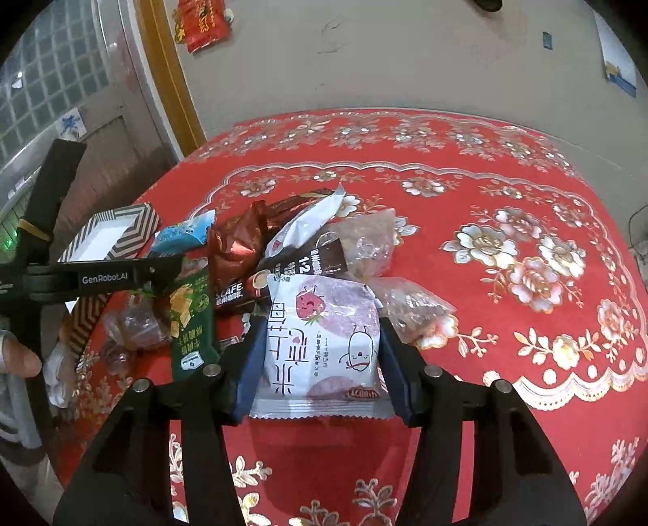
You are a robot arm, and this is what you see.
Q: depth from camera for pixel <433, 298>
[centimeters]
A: It's about 13.2 centimeters away.
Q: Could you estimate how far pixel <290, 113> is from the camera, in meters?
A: Maybe 0.568 meters.
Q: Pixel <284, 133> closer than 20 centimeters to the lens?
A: no
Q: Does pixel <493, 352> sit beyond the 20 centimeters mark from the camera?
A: no
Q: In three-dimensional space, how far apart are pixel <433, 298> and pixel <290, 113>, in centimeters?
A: I get 62.2 centimeters.
